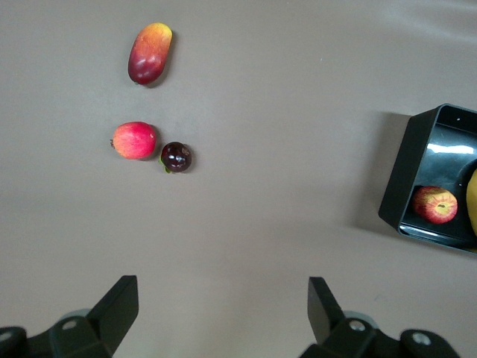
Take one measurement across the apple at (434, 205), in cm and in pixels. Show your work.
Real span: about 7.0 cm
Opposite edges: (425, 219), (445, 189)
Span in pixels = sqrt((445 - 425)^2 + (219 - 189)^2) = 36 px
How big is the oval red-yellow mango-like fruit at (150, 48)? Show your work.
Real span: about 11.6 cm
Opposite edges: (141, 84), (157, 22)
Span in pixels = sqrt((157 - 141)^2 + (84 - 22)^2) = 64 px
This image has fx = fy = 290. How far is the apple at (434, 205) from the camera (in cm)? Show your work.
Depth = focal length * real span / span in pixels = 290 * 7.0 / 36 = 56.4 cm
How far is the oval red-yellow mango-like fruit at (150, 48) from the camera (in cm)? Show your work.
Depth = focal length * real span / span in pixels = 290 * 11.6 / 64 = 52.6 cm
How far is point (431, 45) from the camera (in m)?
0.574
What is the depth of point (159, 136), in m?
0.601
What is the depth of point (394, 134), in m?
0.598
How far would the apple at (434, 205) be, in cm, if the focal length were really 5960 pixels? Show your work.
Depth = focal length * real span / span in pixels = 5960 * 7.0 / 36 = 1158.9 cm
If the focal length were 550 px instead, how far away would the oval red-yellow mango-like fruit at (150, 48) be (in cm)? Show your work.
Depth = focal length * real span / span in pixels = 550 * 11.6 / 64 = 99.7 cm
